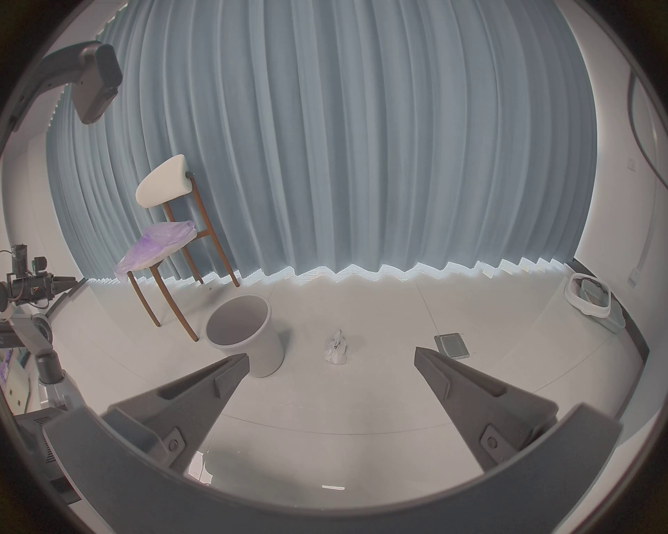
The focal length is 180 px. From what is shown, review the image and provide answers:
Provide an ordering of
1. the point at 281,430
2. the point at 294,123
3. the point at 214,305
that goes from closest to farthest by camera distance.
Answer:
the point at 281,430
the point at 294,123
the point at 214,305

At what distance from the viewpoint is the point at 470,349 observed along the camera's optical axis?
1.882ft

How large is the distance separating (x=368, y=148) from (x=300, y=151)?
0.969ft

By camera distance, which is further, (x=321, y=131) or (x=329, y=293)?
(x=329, y=293)

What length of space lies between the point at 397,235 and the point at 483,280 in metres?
0.640

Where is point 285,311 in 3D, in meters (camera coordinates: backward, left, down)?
(-0.798, 0.221, 0.202)

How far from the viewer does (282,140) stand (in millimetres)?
679

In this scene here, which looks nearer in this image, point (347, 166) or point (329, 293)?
point (347, 166)

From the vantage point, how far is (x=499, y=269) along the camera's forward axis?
0.997 m

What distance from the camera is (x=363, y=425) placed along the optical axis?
0.411 m

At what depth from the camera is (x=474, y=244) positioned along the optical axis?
89.1cm

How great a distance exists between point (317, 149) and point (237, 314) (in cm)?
73.3

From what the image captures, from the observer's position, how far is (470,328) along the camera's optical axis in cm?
65.7

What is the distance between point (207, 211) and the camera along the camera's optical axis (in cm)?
81.4

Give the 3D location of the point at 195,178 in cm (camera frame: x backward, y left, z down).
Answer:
(-70.6, 68.8, -44.1)

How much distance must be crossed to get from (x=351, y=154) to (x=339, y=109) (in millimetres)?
205

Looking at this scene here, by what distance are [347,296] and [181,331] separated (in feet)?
2.705

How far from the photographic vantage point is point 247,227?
3.004 ft

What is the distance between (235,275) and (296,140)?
32.70 inches

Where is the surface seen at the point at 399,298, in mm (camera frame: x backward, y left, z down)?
(-848, -323, 153)

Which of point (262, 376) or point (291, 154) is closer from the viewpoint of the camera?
point (262, 376)

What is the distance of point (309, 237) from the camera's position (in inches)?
37.15

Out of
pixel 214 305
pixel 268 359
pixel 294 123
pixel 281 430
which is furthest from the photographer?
pixel 214 305
